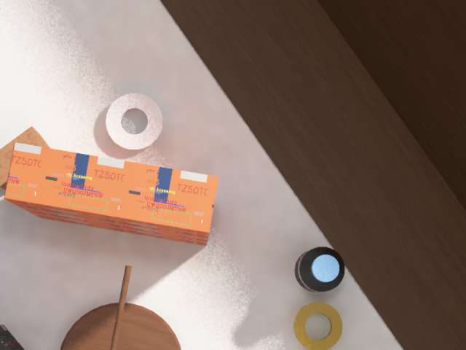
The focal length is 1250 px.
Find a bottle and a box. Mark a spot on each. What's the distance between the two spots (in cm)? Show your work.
Bottle: at (320, 269), depth: about 138.2 cm
Box: at (111, 194), depth: about 121.1 cm
Offset in the image plane: about 23.0 cm
Depth offset = 138.2 - 121.1 = 17.1 cm
Total distance = sqrt(offset in the image plane^2 + depth offset^2) = sqrt(23.0^2 + 17.1^2) = 28.7 cm
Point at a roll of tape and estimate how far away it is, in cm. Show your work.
Pixel: (333, 332)
Edge pixels: (293, 326), (342, 326)
Span in the image = 342 - 293 = 49 px
True span: about 5.8 cm
Depth = focal length * true span / span in the image = 1250 * 5.8 / 49 = 148.0 cm
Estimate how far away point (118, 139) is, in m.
1.489
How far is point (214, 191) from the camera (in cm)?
121.4
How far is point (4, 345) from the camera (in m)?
1.400
